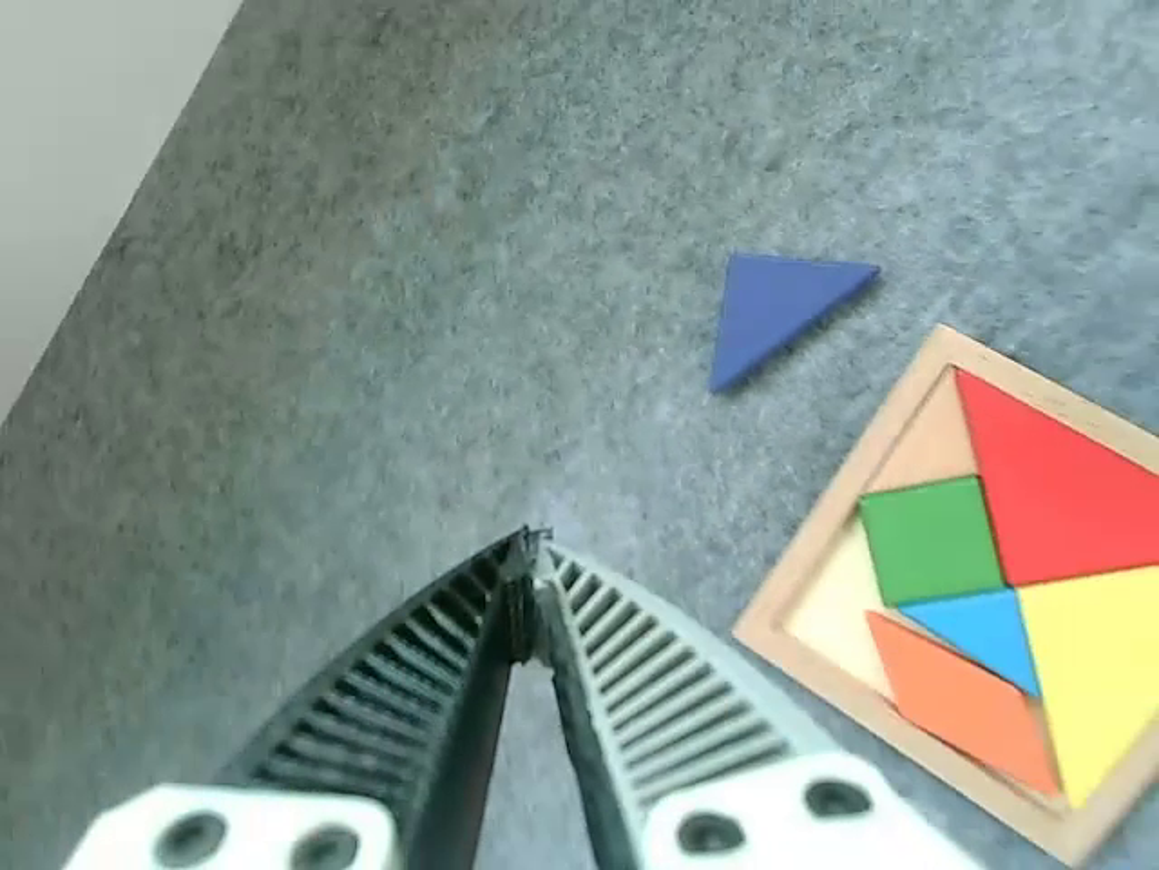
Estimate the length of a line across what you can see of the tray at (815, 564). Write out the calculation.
Real size ≈ 11.9 cm
Edges: (909, 756), (1133, 424)
Apparent size = √((1133 - 909)² + (756 - 424)²) = 400 px
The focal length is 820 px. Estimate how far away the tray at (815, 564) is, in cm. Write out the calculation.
Depth = focal length × real size / apparent size = 820 × 11.9 / 400 = 24.4 cm
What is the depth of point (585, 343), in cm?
29.5
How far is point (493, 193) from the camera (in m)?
0.306
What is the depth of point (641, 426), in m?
0.289
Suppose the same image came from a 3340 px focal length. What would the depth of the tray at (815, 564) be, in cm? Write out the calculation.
Depth = focal length × real size / apparent size = 3340 × 11.9 / 400 = 99.4 cm
